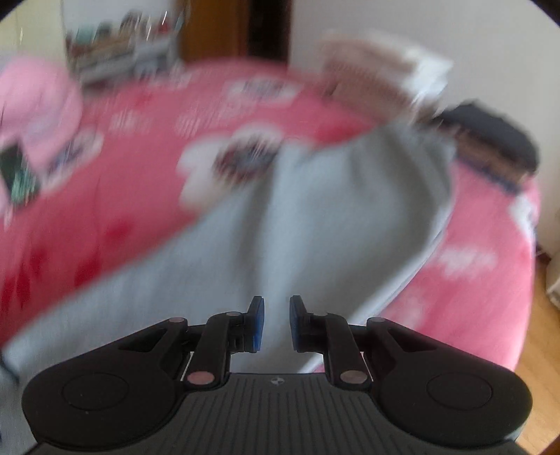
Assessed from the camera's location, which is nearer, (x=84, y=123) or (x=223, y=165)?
(x=223, y=165)

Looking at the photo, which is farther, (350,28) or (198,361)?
(350,28)

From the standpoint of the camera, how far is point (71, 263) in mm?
280

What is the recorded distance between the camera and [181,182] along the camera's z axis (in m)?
0.390

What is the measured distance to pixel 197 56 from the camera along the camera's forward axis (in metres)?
1.787

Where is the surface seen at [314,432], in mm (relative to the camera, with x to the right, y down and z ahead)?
(7, 38, 41)

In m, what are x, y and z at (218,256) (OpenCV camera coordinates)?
(-0.061, 0.016, 0.267)

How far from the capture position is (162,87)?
2.652 feet

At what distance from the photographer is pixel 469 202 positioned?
36.6 cm

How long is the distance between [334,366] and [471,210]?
42.9 cm

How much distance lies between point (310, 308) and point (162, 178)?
323 mm

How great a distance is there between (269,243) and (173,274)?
0.105 metres

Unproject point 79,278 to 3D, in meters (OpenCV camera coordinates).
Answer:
(-0.257, 0.048, 0.266)

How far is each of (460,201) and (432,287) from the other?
0.212 m

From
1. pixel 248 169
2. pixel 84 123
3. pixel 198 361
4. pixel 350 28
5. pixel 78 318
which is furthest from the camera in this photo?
pixel 350 28

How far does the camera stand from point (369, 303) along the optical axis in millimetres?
231

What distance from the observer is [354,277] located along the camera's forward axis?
25.9 centimetres

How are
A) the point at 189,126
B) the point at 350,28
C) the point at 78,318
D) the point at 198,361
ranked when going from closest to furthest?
the point at 198,361 → the point at 78,318 → the point at 189,126 → the point at 350,28

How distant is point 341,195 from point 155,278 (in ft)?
0.848

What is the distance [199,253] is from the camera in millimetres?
267

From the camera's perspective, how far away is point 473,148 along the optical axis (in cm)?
45.0

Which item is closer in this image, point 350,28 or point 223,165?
point 223,165

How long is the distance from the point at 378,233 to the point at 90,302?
13.62 inches
